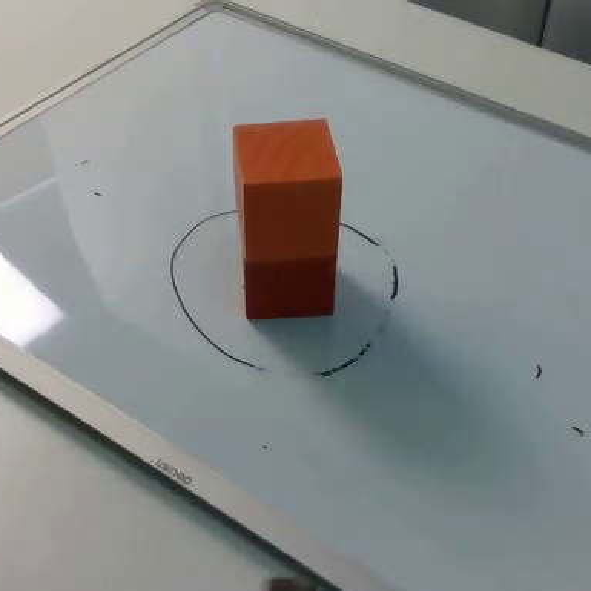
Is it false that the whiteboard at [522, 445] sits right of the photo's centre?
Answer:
No
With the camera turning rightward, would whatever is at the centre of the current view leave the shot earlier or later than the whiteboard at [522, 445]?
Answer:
Earlier
